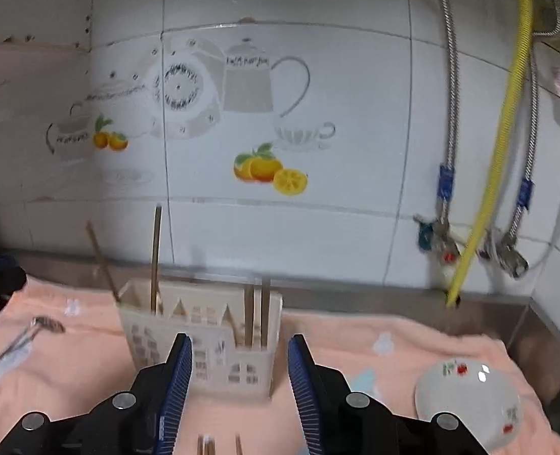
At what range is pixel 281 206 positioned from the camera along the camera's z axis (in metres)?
0.43

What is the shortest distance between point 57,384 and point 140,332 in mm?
187

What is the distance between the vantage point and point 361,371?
430mm

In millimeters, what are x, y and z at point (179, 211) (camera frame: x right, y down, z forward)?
(-148, -26, 444)

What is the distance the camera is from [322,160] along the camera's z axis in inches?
15.90

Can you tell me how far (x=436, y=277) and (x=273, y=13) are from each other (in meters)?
0.44

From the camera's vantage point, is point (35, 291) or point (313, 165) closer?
point (313, 165)

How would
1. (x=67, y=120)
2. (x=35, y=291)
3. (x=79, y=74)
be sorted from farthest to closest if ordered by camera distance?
(x=35, y=291) > (x=67, y=120) > (x=79, y=74)

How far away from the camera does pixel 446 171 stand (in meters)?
0.36

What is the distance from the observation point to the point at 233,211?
43.9 centimetres

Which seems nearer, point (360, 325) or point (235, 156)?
point (235, 156)

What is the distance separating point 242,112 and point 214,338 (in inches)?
11.07

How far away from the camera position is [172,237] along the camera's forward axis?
46.0 cm

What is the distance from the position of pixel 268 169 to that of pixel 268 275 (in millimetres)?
160

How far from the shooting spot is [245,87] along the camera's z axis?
376 millimetres

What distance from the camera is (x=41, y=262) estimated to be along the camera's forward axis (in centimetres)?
47.2

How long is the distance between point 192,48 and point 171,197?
0.22m

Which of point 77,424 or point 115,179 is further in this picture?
point 115,179

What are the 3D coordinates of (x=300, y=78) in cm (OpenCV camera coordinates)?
(3.1, -19.1, 36.7)

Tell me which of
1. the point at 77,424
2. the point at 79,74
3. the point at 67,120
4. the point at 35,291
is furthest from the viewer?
the point at 35,291

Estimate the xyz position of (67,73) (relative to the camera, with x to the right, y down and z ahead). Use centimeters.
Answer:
(-32.3, -26.2, 36.8)

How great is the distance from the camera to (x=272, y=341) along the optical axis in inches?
13.32

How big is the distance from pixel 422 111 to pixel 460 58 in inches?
4.19
